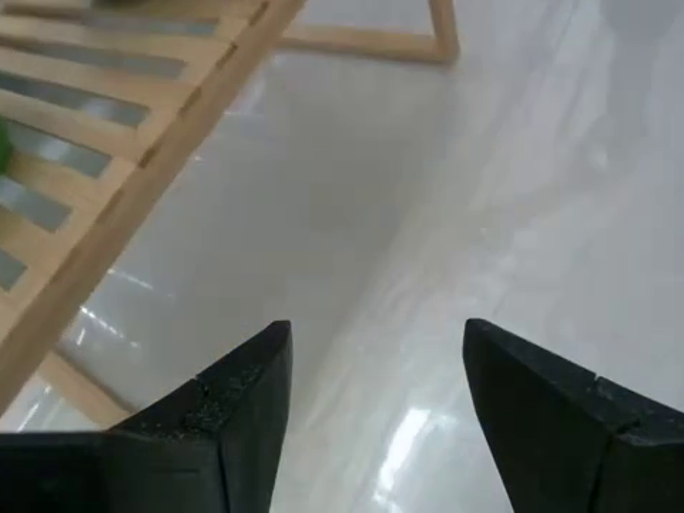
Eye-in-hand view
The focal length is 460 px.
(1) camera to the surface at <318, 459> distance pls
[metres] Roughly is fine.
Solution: Roughly 0.28 metres from the viewpoint.
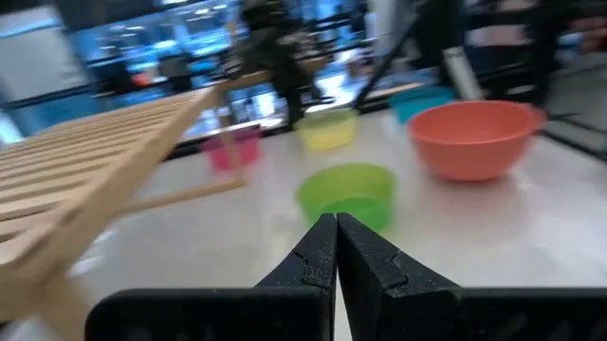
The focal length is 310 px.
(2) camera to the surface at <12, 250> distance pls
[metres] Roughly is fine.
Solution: Roughly 0.13 metres from the viewpoint.
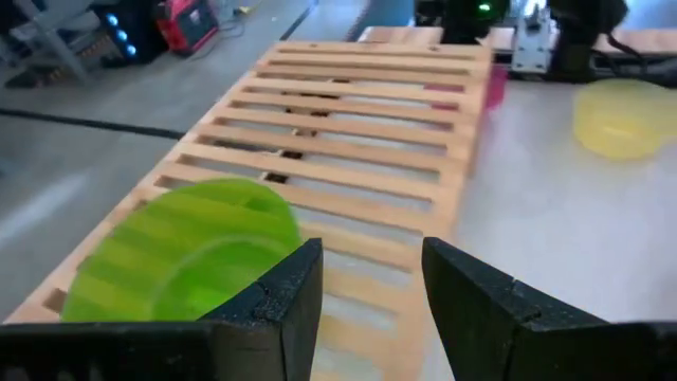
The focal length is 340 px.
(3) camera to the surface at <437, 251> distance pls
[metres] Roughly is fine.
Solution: Roughly 0.09 metres from the viewpoint.
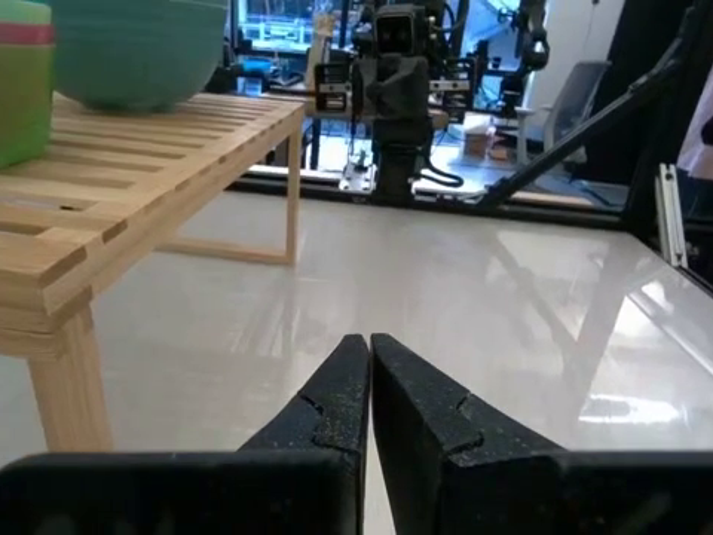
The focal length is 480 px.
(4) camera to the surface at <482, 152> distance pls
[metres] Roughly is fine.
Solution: Roughly 2.91 metres from the viewpoint.
